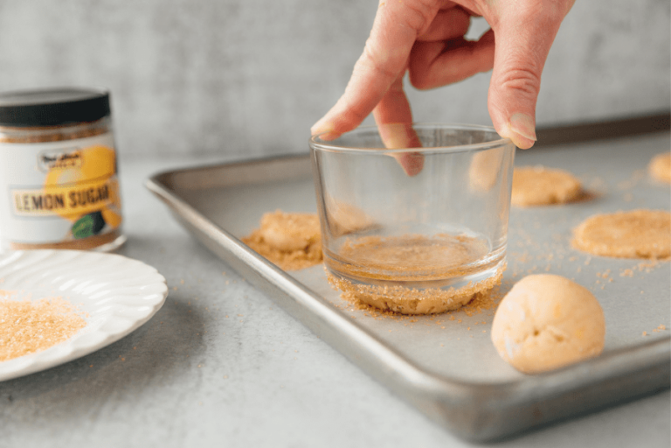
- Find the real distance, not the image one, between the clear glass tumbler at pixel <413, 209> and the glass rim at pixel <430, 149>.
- A string stretched from the clear glass tumbler at pixel <413, 209> to the glass rim at pixel <430, 149> would measure 50 millimetres.
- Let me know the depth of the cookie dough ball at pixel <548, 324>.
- The z-distance from the camera to the cookie dough ball at pixel <548, 324> is 329 millimetres.
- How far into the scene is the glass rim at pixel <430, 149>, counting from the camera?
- The glass rim at pixel <430, 149> lies at roughly 353 millimetres from the camera.
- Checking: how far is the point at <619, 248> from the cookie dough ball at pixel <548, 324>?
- Straight-line distance, the point at <619, 248> to the cookie dough ball at pixel <548, 324>: 146 millimetres.
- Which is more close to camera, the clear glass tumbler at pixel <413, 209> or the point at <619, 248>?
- Of the two, the clear glass tumbler at pixel <413, 209> and the point at <619, 248>, the one nearest the camera is the clear glass tumbler at pixel <413, 209>.
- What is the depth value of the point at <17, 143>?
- The estimated depth of the point at <17, 143> from the camera is 452 millimetres.
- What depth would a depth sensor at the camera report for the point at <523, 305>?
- The camera sees the point at <523, 305> at a depth of 336 millimetres.
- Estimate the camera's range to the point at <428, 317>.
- From the viewpoint of this photo, the point at <428, 317> is 382 millimetres away.
